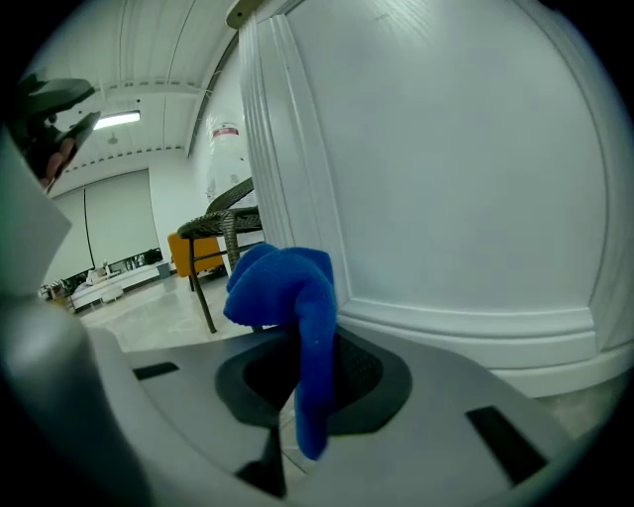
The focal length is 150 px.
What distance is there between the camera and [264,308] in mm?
88

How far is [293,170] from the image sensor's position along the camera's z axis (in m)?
0.12

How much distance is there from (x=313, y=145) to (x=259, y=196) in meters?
0.09

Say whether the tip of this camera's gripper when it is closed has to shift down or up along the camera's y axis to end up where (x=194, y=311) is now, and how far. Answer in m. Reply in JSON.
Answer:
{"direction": "down", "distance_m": 0.340}

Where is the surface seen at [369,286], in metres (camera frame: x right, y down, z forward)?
(0.040, 0.029, 0.111)

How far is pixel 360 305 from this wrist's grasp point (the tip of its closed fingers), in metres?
0.04

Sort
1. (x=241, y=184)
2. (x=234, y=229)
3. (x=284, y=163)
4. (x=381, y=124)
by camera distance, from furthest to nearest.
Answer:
(x=241, y=184) → (x=234, y=229) → (x=284, y=163) → (x=381, y=124)

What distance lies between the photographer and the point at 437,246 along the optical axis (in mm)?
73

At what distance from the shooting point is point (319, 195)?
11.4 cm

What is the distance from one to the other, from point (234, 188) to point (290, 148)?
77.2 cm

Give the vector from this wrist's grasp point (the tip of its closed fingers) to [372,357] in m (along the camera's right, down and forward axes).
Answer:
(0.032, -0.003, -0.050)

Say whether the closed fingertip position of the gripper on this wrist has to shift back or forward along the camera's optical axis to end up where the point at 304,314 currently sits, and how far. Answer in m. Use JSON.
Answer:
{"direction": "back", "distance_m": 0.021}

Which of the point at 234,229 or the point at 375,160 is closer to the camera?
the point at 375,160

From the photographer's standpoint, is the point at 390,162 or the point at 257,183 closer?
the point at 390,162

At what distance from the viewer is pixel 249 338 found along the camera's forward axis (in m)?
0.07

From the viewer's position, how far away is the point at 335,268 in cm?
12.5

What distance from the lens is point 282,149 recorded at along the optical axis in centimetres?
12.0

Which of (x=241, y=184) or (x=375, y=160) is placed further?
(x=241, y=184)

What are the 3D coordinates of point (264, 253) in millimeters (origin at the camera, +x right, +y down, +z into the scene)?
(-36, 3, 100)

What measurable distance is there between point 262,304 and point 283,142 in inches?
5.33

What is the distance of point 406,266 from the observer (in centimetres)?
8.8

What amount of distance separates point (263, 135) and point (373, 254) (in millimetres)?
161

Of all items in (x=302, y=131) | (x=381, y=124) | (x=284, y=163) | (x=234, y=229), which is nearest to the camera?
(x=381, y=124)

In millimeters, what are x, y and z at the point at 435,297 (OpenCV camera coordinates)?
(77, 32, 80)

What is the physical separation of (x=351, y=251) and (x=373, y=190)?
0.153ft

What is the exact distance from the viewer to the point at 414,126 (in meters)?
0.06

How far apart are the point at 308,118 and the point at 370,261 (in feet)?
0.40
